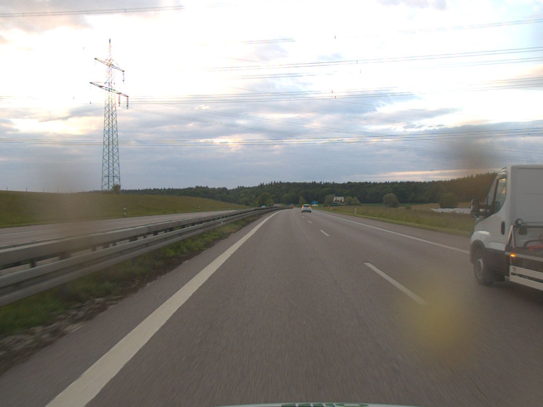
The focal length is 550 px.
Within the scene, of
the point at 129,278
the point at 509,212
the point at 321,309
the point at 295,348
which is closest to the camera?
the point at 295,348

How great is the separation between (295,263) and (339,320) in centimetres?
670

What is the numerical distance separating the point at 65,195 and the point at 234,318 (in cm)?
7545

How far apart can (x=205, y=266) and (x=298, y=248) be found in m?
5.78

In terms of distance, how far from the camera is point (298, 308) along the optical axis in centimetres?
791

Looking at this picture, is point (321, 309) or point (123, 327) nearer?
point (123, 327)

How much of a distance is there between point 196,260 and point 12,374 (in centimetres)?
954

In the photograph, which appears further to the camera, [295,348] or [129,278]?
[129,278]

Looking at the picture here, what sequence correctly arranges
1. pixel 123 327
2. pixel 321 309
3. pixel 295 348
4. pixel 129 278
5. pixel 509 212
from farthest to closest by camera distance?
pixel 129 278, pixel 509 212, pixel 321 309, pixel 123 327, pixel 295 348

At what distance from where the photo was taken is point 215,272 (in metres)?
11.8

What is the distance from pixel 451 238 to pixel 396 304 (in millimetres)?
17490

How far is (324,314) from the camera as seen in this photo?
750 cm

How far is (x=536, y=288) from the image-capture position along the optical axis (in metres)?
8.74

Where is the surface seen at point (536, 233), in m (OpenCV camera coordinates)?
(4.10, 0.44, 8.32)

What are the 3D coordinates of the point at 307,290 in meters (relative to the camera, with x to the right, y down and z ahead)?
(0.63, 1.44, 9.48)

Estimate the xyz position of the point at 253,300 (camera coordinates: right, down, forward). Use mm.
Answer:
(-273, 1439, 8533)

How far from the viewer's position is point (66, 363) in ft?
17.1

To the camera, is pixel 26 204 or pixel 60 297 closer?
pixel 60 297

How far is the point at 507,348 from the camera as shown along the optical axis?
568 centimetres

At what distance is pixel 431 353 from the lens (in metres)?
5.53

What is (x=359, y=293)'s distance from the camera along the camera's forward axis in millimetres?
9349

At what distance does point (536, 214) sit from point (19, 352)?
724 cm

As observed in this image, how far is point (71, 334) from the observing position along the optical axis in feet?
20.9
